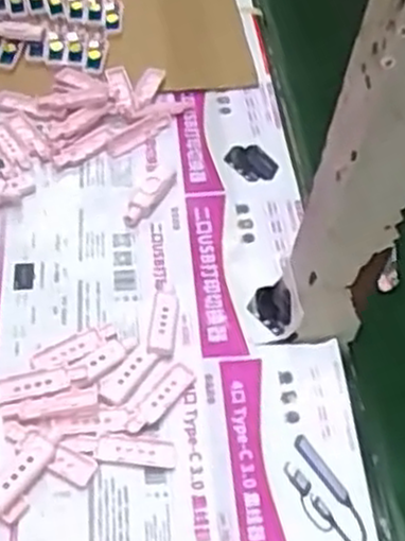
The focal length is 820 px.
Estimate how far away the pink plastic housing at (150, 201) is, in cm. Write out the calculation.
Edges: (170, 169), (126, 226)
Physical span ≈ 5.0 cm
Apparent span = sqrt((170 - 126)^2 + (226 - 169)^2) = 72 px
Distance = focal length * physical span / apparent span = 820 * 5.0 / 72 = 56.9 cm
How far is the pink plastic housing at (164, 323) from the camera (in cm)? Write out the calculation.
Edges: (167, 292), (159, 355)
Physical span ≈ 3.9 cm
Apparent span = sqrt((167 - 159)^2 + (355 - 292)^2) = 64 px
Distance = focal length * physical span / apparent span = 820 * 3.9 / 64 = 50.0 cm
